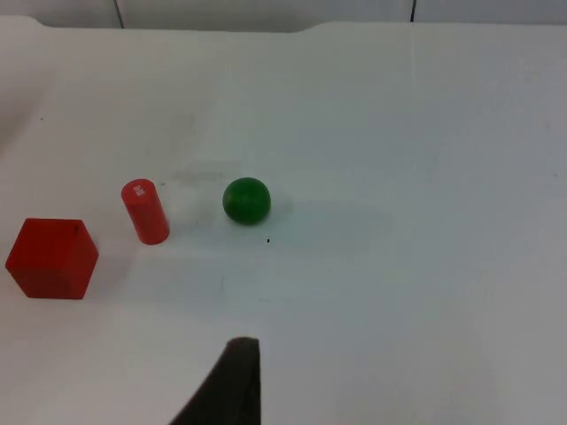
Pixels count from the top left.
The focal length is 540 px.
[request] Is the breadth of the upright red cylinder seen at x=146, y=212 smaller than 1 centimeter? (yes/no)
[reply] No.
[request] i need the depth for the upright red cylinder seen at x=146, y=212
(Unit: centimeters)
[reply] Looks like 46.1 centimeters.
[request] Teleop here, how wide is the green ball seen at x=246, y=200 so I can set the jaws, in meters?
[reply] roughly 0.043 meters
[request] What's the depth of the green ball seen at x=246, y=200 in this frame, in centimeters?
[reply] Estimated at 48.1 centimeters.
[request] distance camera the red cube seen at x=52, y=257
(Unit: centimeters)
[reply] About 42.5 centimeters.
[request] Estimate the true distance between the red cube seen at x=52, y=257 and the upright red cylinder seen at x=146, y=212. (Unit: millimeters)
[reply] Best guess: 82 millimeters.
